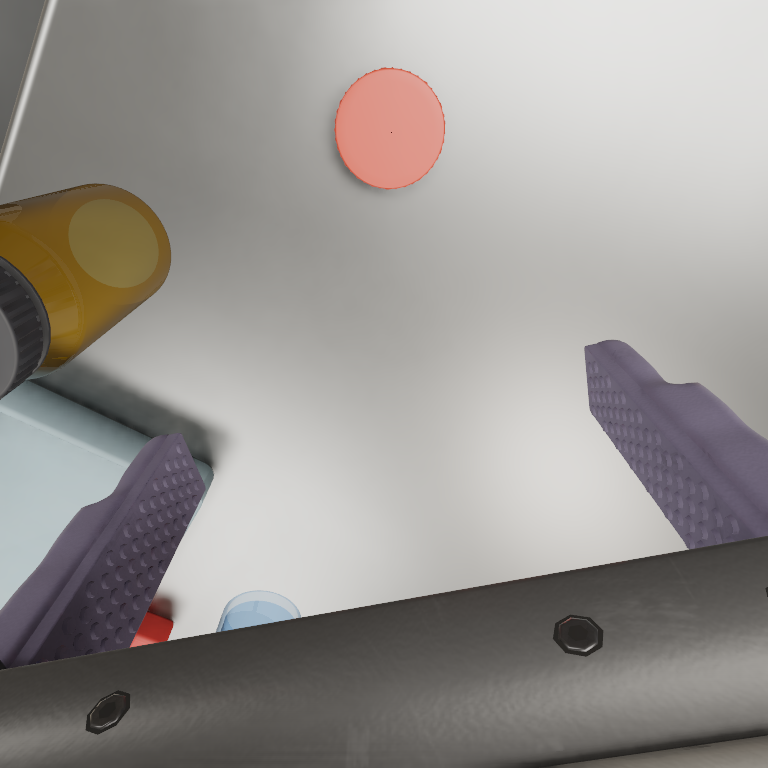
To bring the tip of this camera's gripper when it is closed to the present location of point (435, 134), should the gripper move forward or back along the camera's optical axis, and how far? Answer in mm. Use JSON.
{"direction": "forward", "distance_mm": 118}

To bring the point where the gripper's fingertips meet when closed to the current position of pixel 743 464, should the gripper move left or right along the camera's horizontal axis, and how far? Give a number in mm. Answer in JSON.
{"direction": "right", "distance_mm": 58}

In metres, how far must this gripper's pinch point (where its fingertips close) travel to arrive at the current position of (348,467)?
0.23

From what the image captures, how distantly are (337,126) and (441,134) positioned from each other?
0.167ft

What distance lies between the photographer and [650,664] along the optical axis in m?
0.05

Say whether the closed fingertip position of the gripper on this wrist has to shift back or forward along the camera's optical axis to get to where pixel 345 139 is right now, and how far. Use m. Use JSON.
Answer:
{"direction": "forward", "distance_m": 0.118}

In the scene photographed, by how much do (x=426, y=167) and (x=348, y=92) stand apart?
0.05m

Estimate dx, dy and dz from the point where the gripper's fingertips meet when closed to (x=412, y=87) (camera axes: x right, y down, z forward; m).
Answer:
(0.014, -0.150, 0.109)

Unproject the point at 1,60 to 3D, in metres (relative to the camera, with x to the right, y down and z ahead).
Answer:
(-0.668, -0.565, 0.965)

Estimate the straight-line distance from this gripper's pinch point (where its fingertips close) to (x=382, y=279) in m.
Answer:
0.18

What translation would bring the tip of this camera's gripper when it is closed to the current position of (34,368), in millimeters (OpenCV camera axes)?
(-127, -16, 48)

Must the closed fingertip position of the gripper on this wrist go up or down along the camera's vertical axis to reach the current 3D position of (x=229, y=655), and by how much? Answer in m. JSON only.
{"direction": "down", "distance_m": 0.021}

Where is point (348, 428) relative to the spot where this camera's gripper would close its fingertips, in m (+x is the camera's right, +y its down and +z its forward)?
(-0.023, 0.019, 0.209)

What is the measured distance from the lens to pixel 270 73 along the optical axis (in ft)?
0.89

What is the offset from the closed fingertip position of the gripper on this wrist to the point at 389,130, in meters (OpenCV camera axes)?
(0.003, -0.134, 0.117)

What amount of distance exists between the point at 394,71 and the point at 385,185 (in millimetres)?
51

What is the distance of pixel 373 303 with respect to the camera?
324 mm

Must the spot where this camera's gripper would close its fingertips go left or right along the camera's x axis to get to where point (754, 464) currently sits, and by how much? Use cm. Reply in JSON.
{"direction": "right", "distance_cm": 5.9}

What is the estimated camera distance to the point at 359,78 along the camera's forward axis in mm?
260

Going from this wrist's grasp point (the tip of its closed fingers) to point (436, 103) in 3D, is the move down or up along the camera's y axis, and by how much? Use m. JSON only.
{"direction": "up", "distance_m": 0.144}
